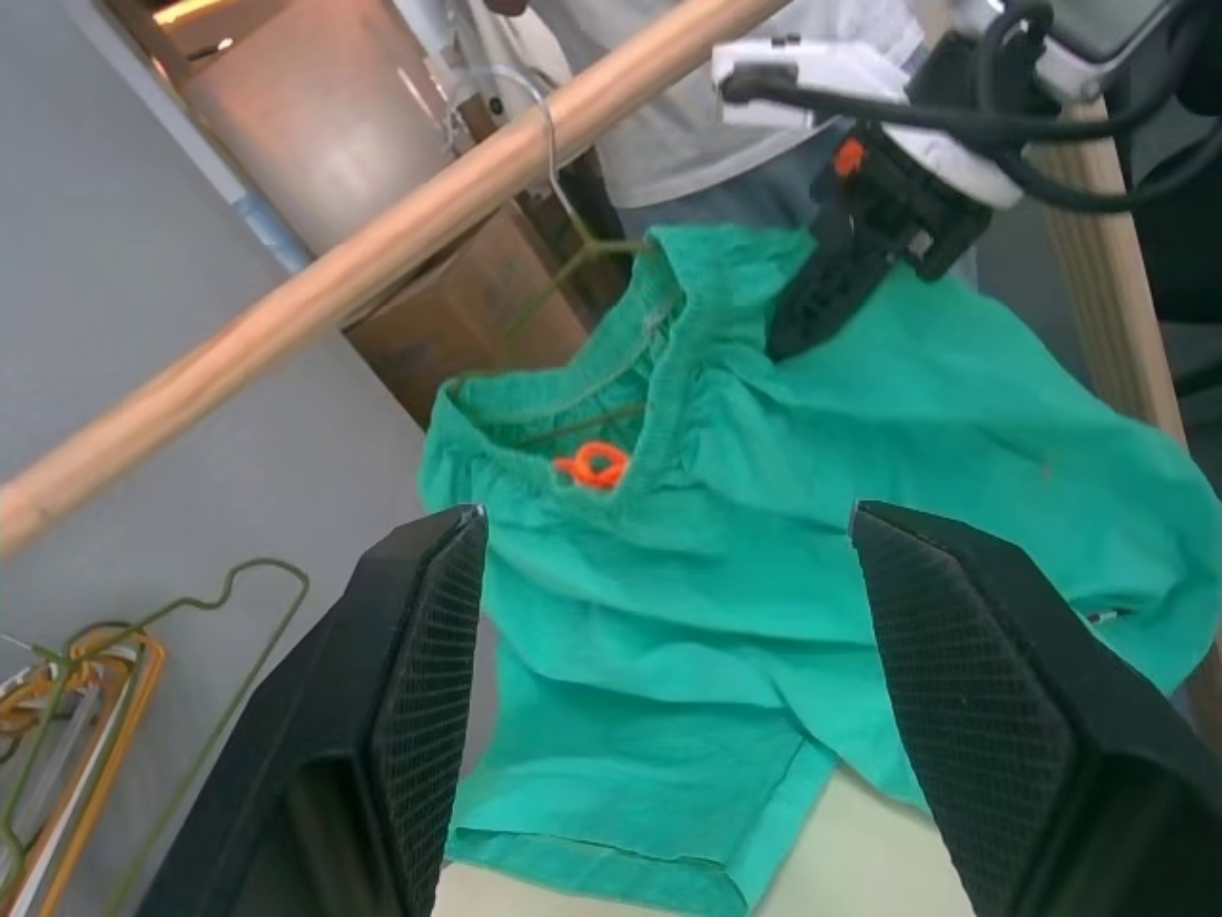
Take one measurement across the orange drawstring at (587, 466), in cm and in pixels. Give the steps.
Real size ≈ 3.6 cm
Endpoints: (556, 466), (627, 466)
Size in pixels = 627 - 556 = 71 px
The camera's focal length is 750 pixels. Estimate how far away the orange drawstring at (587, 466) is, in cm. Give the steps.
Depth = focal length · real size / size in pixels = 750 · 3.6 / 71 = 38.0 cm
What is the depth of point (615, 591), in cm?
38.3
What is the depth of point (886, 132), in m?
0.27
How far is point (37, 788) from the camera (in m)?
0.45
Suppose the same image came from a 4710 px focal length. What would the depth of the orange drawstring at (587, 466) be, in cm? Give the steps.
Depth = focal length · real size / size in pixels = 4710 · 3.6 / 71 = 238.8 cm
